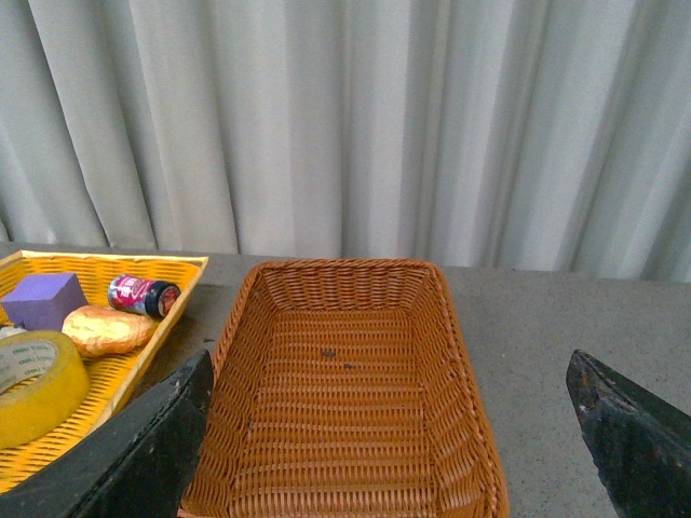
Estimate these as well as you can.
Tell me how far into the scene the pale curtain at (346, 130) sits, measured from the camera.
Roughly 24.6 inches.

For pixel (178, 52) and pixel (479, 409), which is farther from the camera?
Pixel (178, 52) is more distant.

Where along the depth axis is pixel (380, 188), counting from the camera?
That's 25.4 inches.

If I'm looking through this camera, how far away is pixel (259, 287)?
Depth: 21.0 inches.

